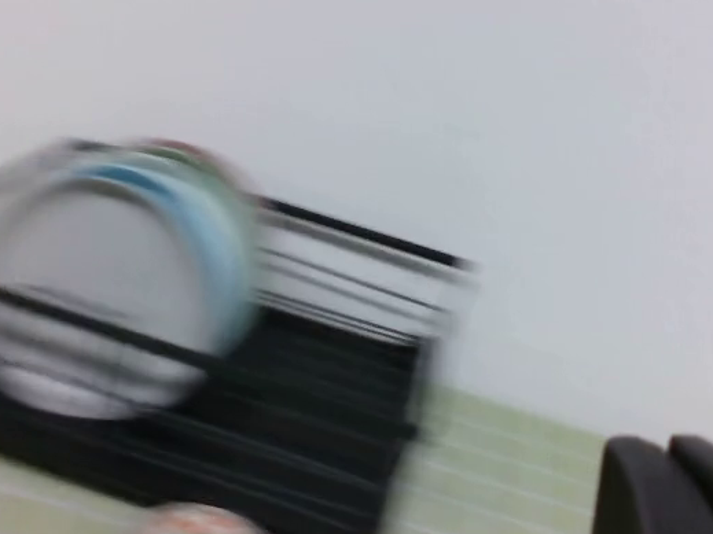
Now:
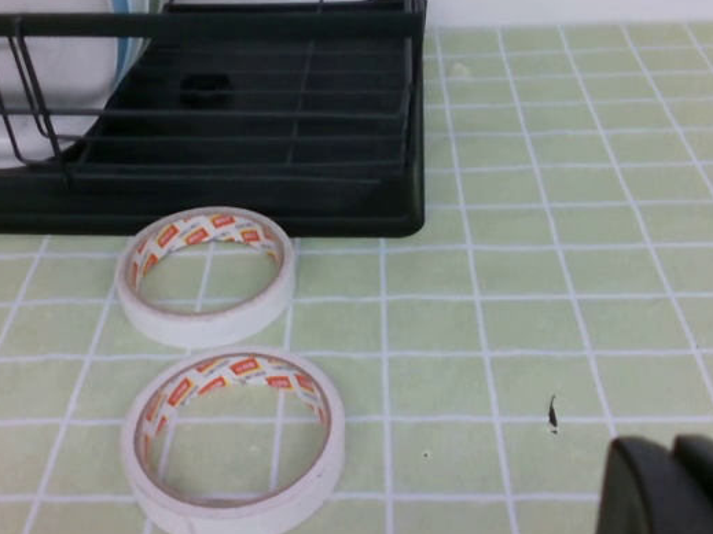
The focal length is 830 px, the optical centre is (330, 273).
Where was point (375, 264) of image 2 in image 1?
out of view
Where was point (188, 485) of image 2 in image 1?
out of view
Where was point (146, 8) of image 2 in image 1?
[235, 331]
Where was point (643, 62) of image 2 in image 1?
hidden
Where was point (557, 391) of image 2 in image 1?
out of view
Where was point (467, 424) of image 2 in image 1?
out of view
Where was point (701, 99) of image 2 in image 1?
hidden
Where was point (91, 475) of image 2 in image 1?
out of view
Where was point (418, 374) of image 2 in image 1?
out of view
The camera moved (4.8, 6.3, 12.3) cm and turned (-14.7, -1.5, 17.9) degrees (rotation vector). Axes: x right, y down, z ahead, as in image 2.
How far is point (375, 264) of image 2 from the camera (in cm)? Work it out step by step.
In image 1: out of view, so can't triangulate
Depth ≈ 46.3 cm
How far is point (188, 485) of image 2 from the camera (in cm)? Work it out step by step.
In image 1: out of view, so can't triangulate
Depth ≈ 35.5 cm
